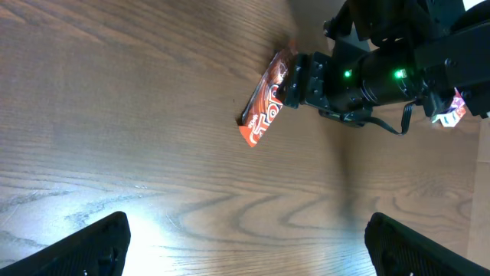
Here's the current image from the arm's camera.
**The red snack packet — how far ahead of the fingertips along the approach axis?**
The remaining forward travel before the fingers are even with the red snack packet is 30.5 centimetres.

**In this picture, the red snack packet is left of the gripper or right?**
Measured against the claw, the red snack packet lies right.

